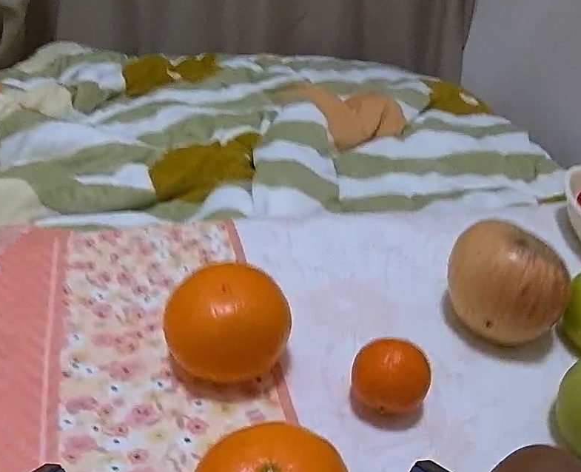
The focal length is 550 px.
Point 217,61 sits 1.2 metres from the camera.
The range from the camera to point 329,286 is 0.3 metres.
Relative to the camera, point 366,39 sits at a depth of 1.6 metres.
